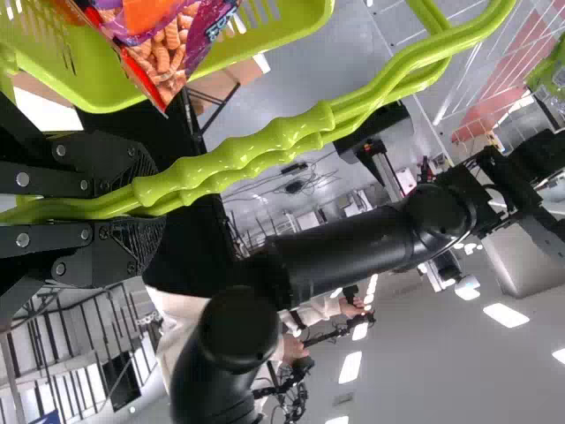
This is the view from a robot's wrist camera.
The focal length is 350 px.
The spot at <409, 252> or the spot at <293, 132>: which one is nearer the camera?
The spot at <293, 132>

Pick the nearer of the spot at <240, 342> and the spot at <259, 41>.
The spot at <240, 342>

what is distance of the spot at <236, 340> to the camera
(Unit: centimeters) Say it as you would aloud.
Thirty-two centimetres

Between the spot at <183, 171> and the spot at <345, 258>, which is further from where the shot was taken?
The spot at <345, 258>

